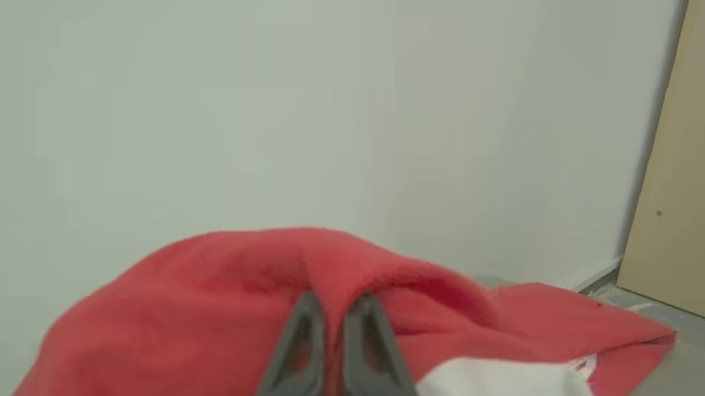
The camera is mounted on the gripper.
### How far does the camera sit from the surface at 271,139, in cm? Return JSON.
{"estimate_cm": 55.0}

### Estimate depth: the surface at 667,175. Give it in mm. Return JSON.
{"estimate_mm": 1178}

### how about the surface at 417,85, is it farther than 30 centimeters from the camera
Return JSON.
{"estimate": true}

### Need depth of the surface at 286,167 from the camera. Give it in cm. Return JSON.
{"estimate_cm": 57.1}

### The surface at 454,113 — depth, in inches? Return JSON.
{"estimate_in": 29.0}

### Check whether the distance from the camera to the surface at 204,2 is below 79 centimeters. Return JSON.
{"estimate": true}

